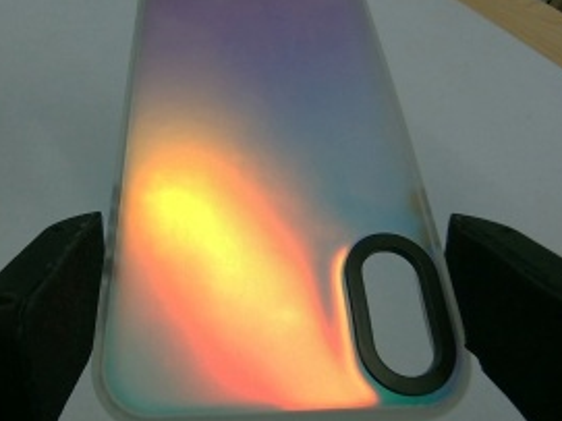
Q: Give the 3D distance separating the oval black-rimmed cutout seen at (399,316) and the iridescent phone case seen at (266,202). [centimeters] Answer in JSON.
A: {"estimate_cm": 17.7}
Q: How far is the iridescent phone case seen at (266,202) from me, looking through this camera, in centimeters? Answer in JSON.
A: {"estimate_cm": 8.9}
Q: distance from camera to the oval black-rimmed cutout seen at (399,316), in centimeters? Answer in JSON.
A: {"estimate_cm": 24.4}
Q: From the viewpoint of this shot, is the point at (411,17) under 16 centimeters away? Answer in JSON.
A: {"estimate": false}
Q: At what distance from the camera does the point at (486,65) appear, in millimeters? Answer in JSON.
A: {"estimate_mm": 357}
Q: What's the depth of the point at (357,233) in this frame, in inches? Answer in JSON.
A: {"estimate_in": 3.4}
